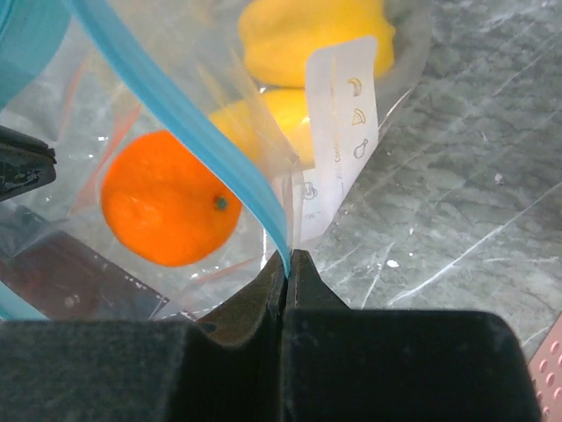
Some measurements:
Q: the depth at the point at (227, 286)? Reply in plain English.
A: It's about 33.3 centimeters away.
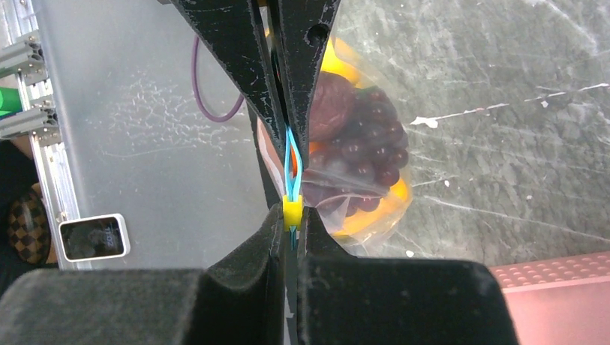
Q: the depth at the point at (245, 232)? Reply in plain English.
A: It's about 50.6 centimeters away.
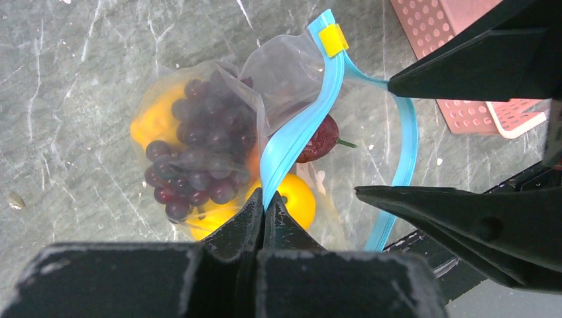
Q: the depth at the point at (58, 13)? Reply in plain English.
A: It's about 31.2 centimeters away.
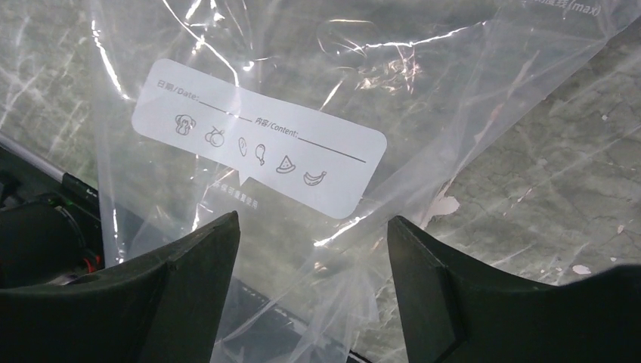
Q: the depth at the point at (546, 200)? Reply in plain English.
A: It's about 17.2 centimeters away.
